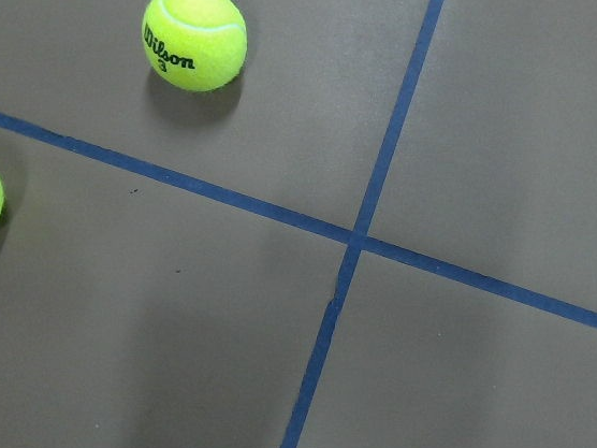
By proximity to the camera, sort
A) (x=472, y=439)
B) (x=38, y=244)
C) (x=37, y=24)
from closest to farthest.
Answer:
(x=472, y=439) < (x=38, y=244) < (x=37, y=24)

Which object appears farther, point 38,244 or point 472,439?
point 38,244

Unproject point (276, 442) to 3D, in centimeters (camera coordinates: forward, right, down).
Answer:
(32.8, -1.4, 14.3)

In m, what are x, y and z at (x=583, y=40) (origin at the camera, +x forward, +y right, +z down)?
(0.361, 0.213, -0.137)

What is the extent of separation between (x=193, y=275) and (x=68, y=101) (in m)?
0.158

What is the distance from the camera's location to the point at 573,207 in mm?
343

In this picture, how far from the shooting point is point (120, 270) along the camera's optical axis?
347 mm

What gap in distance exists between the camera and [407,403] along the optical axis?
328 millimetres

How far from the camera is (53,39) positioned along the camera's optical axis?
1.225 ft

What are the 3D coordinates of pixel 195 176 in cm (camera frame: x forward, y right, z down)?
(35.4, -7.2, -3.3)

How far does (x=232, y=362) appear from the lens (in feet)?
1.102

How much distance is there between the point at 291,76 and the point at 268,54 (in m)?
0.024

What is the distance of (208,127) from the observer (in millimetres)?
359

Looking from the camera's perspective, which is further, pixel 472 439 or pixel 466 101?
pixel 466 101

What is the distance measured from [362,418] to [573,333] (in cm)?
15.5

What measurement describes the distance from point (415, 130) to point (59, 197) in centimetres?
25.6

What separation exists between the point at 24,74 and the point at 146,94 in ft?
0.302

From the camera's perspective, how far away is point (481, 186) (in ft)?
1.140

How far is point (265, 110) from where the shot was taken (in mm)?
359

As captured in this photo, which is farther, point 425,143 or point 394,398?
point 425,143

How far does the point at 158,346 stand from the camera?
0.339m

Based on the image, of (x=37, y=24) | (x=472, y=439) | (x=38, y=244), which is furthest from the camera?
(x=37, y=24)

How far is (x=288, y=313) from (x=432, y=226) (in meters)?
0.117
